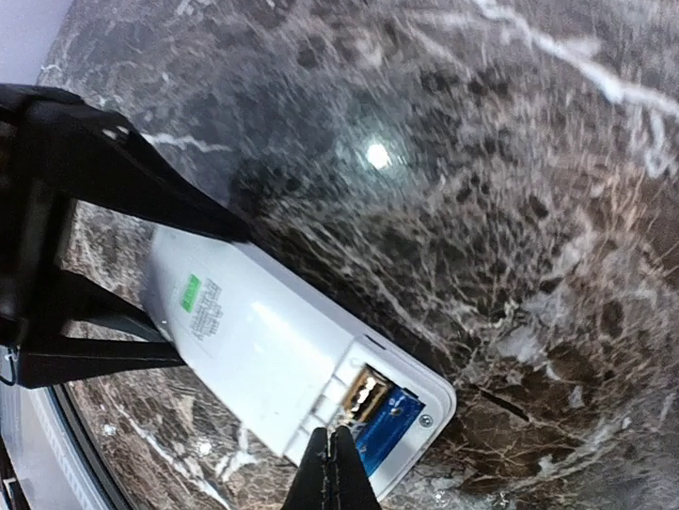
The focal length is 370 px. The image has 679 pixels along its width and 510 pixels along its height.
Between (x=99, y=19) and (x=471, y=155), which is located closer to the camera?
(x=471, y=155)

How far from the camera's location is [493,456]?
0.095m

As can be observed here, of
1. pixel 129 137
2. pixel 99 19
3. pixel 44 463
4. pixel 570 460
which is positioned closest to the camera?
pixel 570 460

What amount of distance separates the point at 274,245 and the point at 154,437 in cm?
14.1

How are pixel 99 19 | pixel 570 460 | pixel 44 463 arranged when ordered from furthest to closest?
pixel 44 463
pixel 99 19
pixel 570 460

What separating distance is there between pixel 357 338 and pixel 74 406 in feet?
0.926

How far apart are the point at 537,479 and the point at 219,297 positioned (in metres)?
0.124

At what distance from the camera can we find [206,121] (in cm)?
16.2

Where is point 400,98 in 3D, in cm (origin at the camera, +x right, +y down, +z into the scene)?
(2.1, -5.3, 11.6)

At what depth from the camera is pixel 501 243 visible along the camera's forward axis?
0.100 meters

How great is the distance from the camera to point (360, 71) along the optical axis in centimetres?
12.4

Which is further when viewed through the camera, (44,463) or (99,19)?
(44,463)

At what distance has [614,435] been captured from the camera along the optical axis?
7.8cm

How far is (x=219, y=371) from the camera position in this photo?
0.409 feet

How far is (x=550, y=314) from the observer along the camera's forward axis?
0.301ft

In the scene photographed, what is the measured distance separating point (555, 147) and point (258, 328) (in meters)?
0.109

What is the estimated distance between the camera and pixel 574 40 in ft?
0.288

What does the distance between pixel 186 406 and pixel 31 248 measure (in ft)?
0.352

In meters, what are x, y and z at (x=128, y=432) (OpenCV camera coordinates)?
(-0.134, 0.114, 0.188)

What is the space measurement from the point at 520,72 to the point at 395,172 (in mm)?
54

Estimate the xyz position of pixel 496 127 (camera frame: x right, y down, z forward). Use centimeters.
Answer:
(4.8, -3.9, 10.1)

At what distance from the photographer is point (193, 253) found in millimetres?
133

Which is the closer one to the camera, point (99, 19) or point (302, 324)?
point (302, 324)
